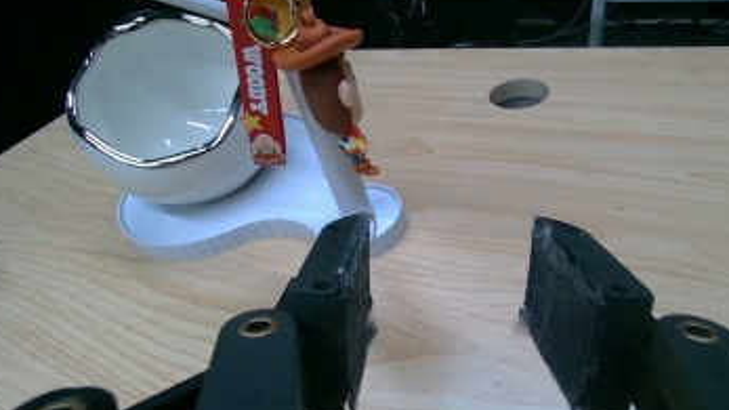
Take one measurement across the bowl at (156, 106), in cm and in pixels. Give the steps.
Physical span ≈ 12.4 cm
Edge pixels: (135, 15), (176, 202)
Span in pixels = √((176 − 135)² + (202 − 15)²) = 191 px
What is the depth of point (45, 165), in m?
0.474
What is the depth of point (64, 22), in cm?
100.9
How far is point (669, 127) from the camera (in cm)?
31.6
